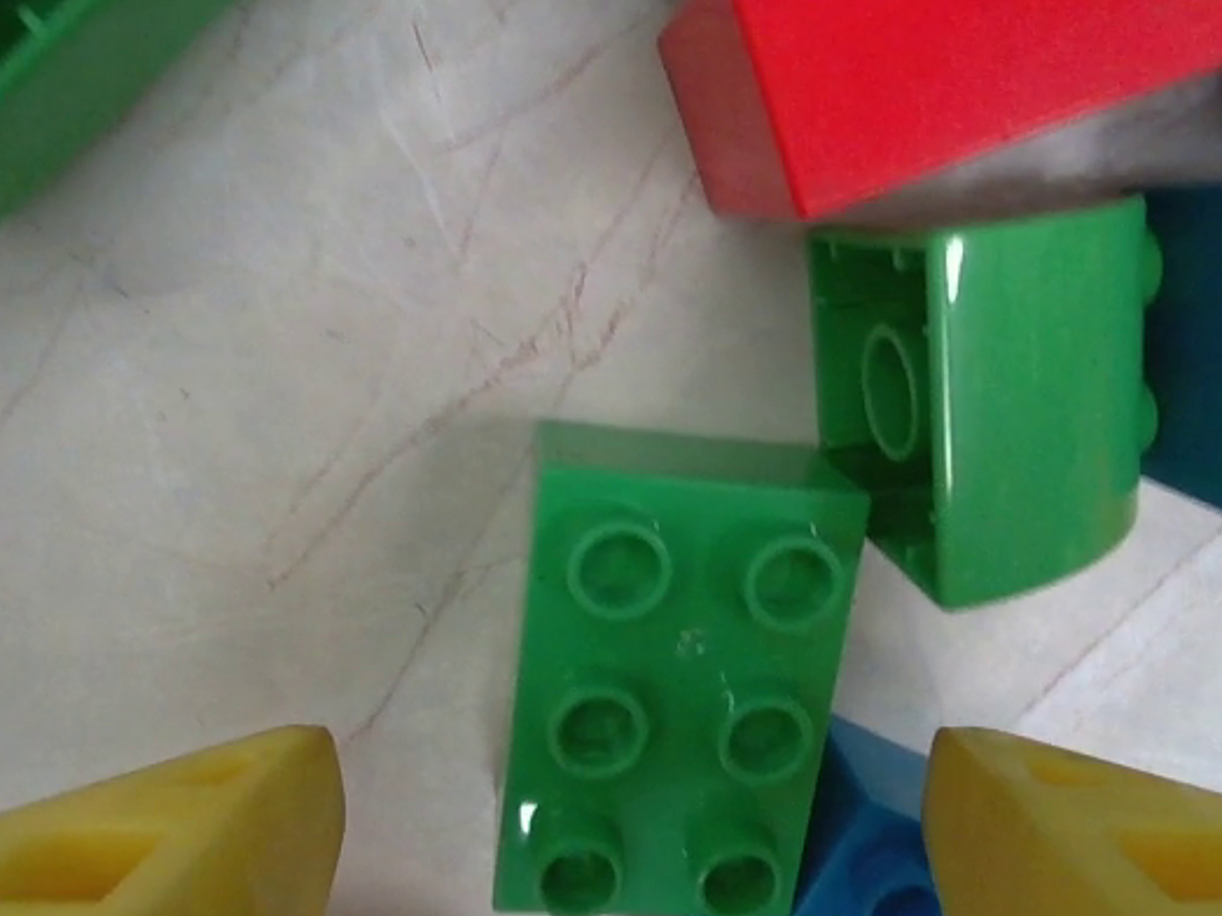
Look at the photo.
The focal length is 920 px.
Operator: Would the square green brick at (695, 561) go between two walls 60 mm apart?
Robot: Yes
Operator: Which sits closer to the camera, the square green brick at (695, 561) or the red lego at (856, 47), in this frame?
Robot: The red lego
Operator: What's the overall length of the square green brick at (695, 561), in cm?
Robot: 5.0 cm
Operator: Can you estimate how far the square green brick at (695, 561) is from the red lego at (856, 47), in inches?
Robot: 1.8 in
